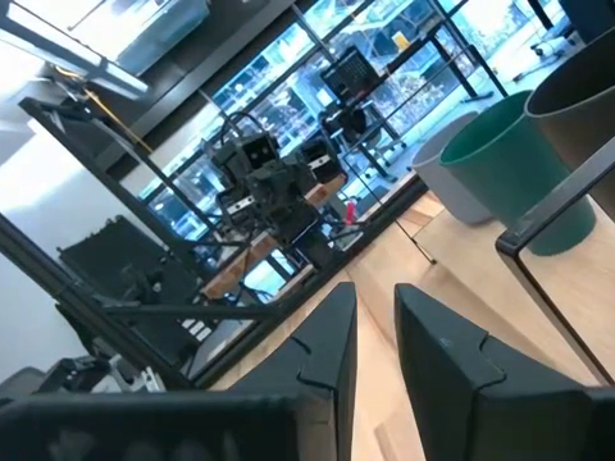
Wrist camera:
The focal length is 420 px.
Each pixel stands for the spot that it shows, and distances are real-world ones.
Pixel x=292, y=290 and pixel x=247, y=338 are 12 cm apart.
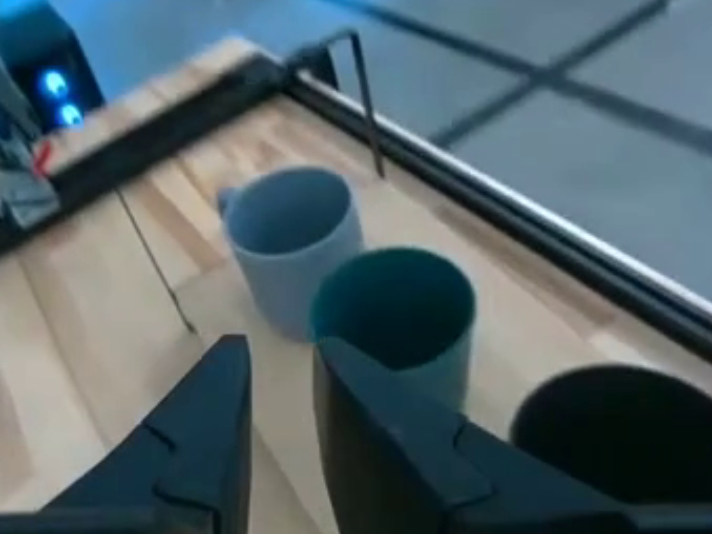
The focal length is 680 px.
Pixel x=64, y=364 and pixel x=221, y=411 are 54 cm apart.
